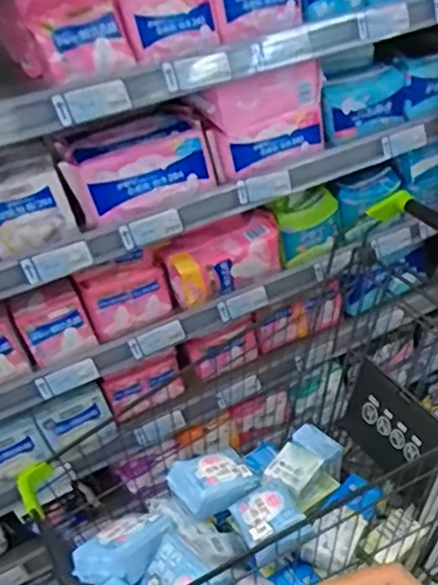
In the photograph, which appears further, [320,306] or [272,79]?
[320,306]

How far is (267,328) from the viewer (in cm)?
119.8

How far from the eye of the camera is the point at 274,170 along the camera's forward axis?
1.05 meters

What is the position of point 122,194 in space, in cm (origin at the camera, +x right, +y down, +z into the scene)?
(-13.6, -14.2, 98.5)

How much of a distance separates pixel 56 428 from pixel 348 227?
0.64 meters

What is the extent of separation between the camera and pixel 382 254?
1.22 meters

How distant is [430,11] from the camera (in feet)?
3.32

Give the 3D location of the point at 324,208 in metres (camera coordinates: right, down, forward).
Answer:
(0.200, -0.154, 1.155)

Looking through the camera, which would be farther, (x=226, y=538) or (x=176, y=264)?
(x=176, y=264)

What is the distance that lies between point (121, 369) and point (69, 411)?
0.12 metres

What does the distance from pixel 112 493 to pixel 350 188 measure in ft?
2.52

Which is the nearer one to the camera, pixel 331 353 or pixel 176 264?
pixel 176 264

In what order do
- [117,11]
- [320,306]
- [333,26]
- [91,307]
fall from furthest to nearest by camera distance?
[320,306] > [91,307] > [333,26] > [117,11]

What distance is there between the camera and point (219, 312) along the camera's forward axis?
3.733 ft

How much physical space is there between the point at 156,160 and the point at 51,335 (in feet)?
1.08

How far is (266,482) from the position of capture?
1012 mm

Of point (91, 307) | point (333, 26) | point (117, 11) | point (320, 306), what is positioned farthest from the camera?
point (320, 306)

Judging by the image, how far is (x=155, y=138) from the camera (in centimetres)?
97.9

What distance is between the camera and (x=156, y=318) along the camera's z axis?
1115 mm

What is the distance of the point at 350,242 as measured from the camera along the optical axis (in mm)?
1165

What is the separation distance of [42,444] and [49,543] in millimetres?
262

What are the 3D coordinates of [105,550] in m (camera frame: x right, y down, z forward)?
(-0.155, 0.366, 0.886)

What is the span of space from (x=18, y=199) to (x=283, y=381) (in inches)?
23.49
